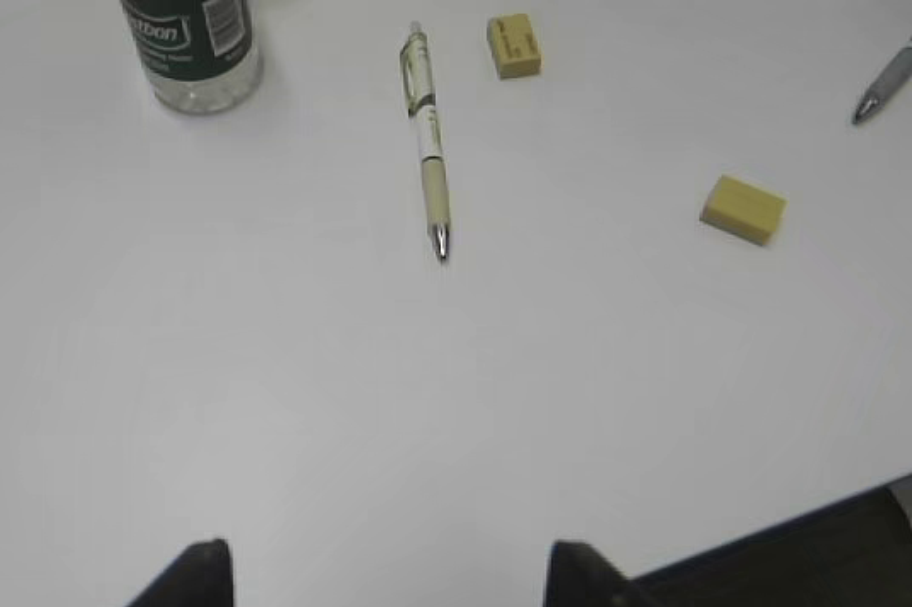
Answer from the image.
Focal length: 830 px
<question>From the camera's view, to sweep the bottle seen at (194,43) away from the gripper, do you sweep to the left?</question>
<answer>yes</answer>
<question>If the gripper must avoid moving toward the bottle seen at (194,43), should it shift right or left in the camera image?</question>
<answer>right</answer>
